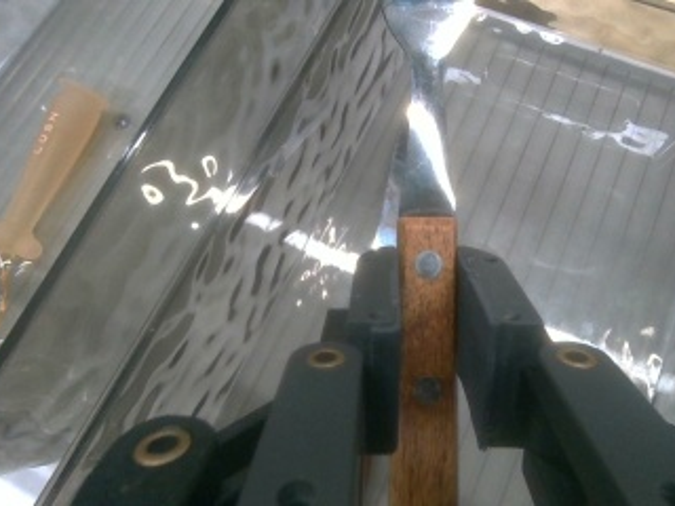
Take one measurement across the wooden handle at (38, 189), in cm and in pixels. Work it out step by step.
Actual size ≈ 8.0 cm
Opposite edges: (4, 252), (92, 91)
Apparent size = √((92 − 4)² + (252 − 91)²) = 183 px
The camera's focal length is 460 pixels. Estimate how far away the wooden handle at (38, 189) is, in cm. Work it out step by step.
Depth = focal length × actual size / apparent size = 460 × 8.0 / 183 = 20.1 cm
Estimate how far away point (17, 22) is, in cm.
23.0
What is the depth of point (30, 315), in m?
0.116
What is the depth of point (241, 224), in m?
0.133
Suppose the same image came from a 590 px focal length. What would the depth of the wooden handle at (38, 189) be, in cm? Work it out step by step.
Depth = focal length × actual size / apparent size = 590 × 8.0 / 183 = 25.8 cm
